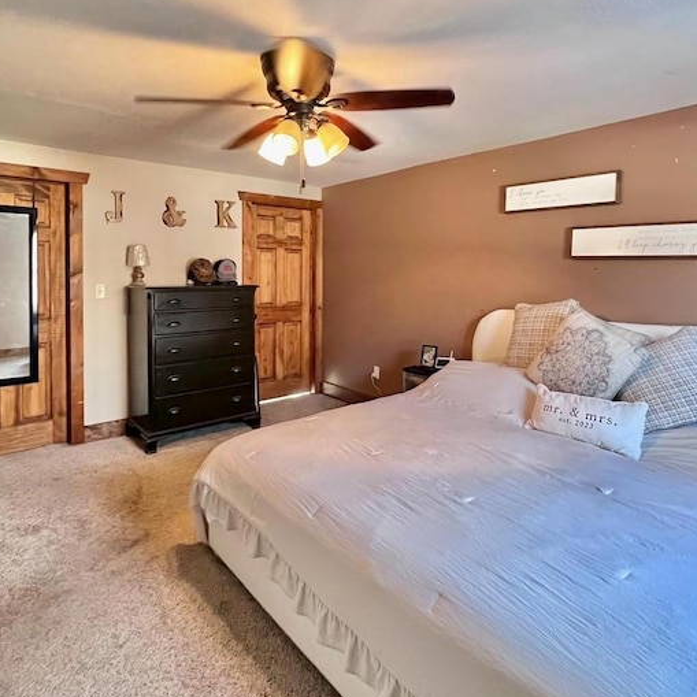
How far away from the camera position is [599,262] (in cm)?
319

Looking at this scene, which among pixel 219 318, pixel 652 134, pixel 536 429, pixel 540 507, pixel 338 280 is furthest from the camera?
pixel 338 280

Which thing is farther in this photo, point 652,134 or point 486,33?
point 652,134

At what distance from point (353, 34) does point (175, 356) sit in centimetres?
269

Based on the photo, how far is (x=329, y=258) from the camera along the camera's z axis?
5364 mm

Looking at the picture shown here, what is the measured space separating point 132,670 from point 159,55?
7.70 feet

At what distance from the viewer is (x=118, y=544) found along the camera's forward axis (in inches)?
101

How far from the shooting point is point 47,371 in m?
4.02

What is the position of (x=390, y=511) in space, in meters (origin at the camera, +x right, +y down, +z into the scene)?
(0.13, 0.49, 1.56)

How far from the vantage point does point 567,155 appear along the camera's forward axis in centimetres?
333

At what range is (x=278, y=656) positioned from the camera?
5.96 ft

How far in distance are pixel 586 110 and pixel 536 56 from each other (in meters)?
0.85

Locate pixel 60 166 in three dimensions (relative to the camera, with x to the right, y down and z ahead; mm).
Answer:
(-2086, -1313, 3895)

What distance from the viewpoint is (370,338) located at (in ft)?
16.1

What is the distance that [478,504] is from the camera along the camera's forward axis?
157 cm

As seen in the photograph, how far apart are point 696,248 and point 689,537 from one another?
1.97m

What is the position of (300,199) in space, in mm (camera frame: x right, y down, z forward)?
(-474, -1467, 5289)

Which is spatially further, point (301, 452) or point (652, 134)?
point (652, 134)

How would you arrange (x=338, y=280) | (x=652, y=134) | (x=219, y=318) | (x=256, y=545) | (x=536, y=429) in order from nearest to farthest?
(x=256, y=545) < (x=536, y=429) < (x=652, y=134) < (x=219, y=318) < (x=338, y=280)

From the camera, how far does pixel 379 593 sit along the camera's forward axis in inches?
52.6

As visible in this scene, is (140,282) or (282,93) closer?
(282,93)

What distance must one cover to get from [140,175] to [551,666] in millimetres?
4337

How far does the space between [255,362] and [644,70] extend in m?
3.30
